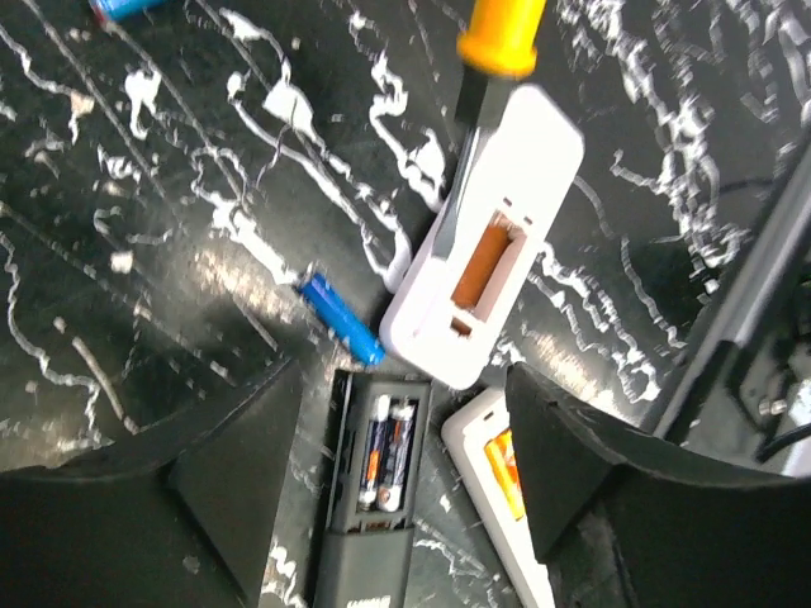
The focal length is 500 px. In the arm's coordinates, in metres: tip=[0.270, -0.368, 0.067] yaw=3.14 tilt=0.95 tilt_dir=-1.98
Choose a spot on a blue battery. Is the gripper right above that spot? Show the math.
Blue battery: at (317, 290)
Spot straight below the gripper: (336, 354)
Gap right in the picture ≈ -0.011 m
Gap up in the picture ≈ 0.025 m
Picture right, in the arm's axes = (cos(yaw), sin(yaw)) = (cos(3.14), sin(3.14)) = (-1.000, 0.002)
Picture up, in the arm's axes = (-sin(yaw), cos(yaw)) = (-0.002, -1.000)
Move = gap right * picture right + gap up * picture up = -0.011 * (-1.000, 0.002) + 0.025 * (-0.002, -1.000) = (0.011, -0.025) m
New position = tip + move = (0.270, -0.368) + (0.011, -0.025) = (0.281, -0.393) m
Distance to move = sqrt(0.011^2 + (-0.025)^2) = 0.027 m
Lined up (within 0.02 m)? 0.027 >= 0.02, so no
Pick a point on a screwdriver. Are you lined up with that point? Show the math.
Screwdriver: at (497, 51)
Spot straight below the gripper: (336, 354)
Gap right in the picture ≈ 0.001 m
Gap up in the picture ≈ 0.078 m
Picture right, in the arm's axes = (cos(yaw), sin(yaw)) = (cos(3.14), sin(3.14)) = (-1.000, 0.002)
Picture up, in the arm's axes = (-sin(yaw), cos(yaw)) = (-0.002, -1.000)
Move = gap right * picture right + gap up * picture up = 0.001 * (-1.000, 0.002) + 0.078 * (-0.002, -1.000) = (-0.001, -0.078) m
New position = tip + move = (0.270, -0.368) + (-0.001, -0.078) = (0.269, -0.446) m
Distance to move = sqrt((-0.001)^2 + (-0.078)^2) = 0.078 m
Lined up (within 0.02 m)? 0.078 >= 0.02, so no
